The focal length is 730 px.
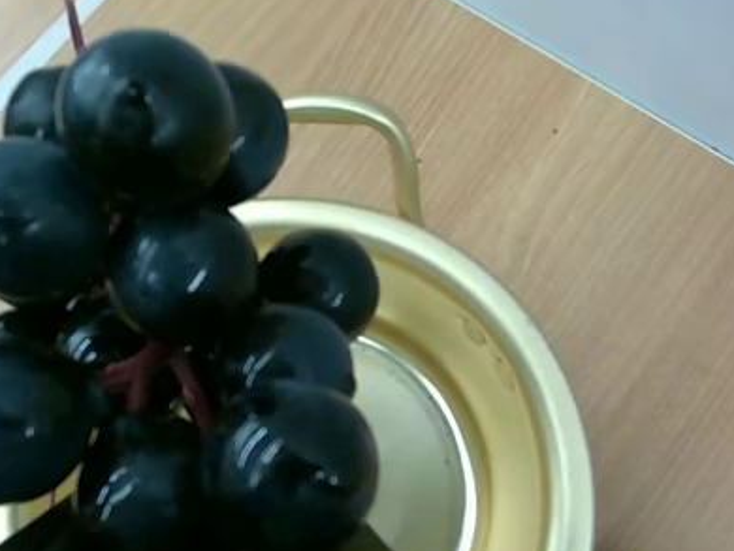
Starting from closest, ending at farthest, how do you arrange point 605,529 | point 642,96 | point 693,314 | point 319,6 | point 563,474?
point 563,474 < point 605,529 < point 693,314 < point 642,96 < point 319,6

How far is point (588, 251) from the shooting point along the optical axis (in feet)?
0.94

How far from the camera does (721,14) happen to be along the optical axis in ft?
0.81

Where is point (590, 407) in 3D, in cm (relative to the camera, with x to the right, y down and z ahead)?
(7.9, 4.8, 26.8)

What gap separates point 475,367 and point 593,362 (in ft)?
0.29

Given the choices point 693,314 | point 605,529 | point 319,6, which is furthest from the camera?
point 319,6

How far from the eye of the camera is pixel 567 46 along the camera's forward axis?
30.5cm

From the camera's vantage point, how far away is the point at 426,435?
244 mm

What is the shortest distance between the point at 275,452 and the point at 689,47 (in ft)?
0.79

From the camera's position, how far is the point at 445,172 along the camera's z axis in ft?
0.98

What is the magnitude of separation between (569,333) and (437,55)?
0.424 feet

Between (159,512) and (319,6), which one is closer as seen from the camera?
(159,512)

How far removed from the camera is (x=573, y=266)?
0.28m

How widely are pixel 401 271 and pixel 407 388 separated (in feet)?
0.16

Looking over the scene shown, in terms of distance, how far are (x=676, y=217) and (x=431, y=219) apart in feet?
0.30

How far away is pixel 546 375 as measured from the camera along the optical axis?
0.19 metres

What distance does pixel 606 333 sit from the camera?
0.28m

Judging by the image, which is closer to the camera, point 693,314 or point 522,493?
point 522,493

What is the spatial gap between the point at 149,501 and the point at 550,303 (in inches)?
8.43

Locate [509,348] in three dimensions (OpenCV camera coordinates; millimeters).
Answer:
(37, 20, 198)

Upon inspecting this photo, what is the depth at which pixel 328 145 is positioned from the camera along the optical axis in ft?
1.00

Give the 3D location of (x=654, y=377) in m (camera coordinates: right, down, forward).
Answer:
(0.103, 0.037, 0.271)
